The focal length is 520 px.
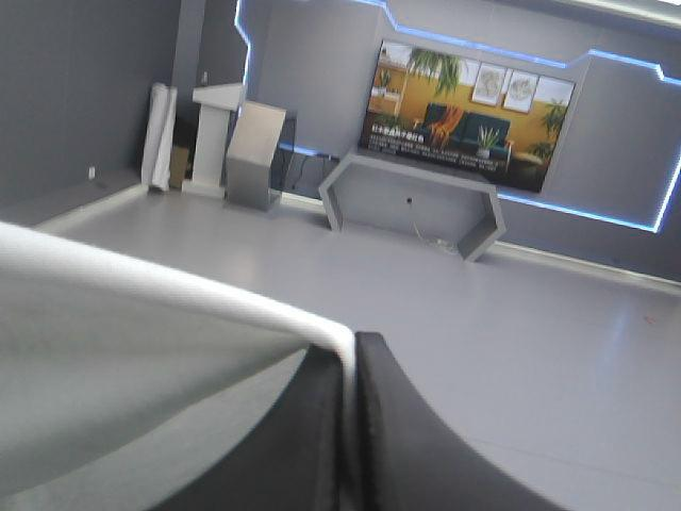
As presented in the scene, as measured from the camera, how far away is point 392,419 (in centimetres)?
8.1

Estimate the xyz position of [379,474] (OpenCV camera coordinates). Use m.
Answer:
(0.005, 0.032, 0.069)

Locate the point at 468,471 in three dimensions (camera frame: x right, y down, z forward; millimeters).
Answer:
(17, 31, 68)

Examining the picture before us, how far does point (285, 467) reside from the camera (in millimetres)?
69

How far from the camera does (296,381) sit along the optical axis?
0.311 feet

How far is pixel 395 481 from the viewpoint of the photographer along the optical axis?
2.55 inches

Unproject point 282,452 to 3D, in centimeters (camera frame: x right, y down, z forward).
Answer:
(-0.8, 3.0, 7.3)

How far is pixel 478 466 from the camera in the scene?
0.07 metres

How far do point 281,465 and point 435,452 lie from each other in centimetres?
2.1

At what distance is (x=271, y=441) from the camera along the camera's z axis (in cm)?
7.6

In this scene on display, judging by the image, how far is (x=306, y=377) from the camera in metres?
0.10

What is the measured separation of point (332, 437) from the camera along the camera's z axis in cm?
8.1

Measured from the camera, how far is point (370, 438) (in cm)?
8.0
